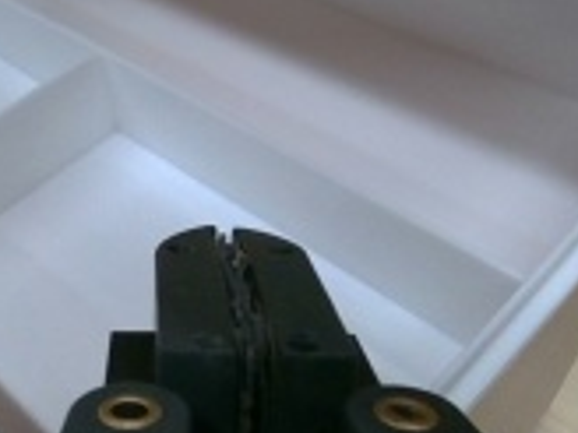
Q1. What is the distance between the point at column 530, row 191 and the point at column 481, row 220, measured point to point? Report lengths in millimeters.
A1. 14 millimeters

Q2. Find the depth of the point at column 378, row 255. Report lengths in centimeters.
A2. 15.4 centimeters

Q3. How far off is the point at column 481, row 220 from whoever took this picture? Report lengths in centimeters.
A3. 16.7 centimeters

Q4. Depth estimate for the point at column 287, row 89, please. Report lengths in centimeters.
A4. 19.8 centimeters

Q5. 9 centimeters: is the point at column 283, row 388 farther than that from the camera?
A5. nope

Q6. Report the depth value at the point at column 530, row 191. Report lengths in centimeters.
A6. 17.2 centimeters

